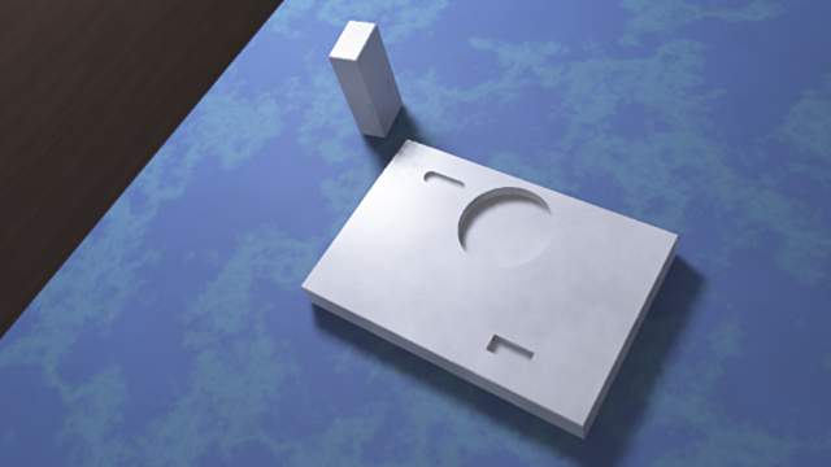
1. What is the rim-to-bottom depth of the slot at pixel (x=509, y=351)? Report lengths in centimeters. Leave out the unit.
0.4
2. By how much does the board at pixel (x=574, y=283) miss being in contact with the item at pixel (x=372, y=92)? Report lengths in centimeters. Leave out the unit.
2.6
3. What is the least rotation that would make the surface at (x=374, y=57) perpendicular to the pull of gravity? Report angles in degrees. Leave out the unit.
90
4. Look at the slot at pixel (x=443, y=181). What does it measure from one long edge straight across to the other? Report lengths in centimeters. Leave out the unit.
0.8
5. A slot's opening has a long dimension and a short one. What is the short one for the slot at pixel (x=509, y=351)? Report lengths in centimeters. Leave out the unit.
0.9
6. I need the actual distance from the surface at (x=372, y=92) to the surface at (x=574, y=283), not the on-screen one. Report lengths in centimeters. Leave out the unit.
16.7
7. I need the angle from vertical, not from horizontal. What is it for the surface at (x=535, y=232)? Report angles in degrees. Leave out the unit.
90
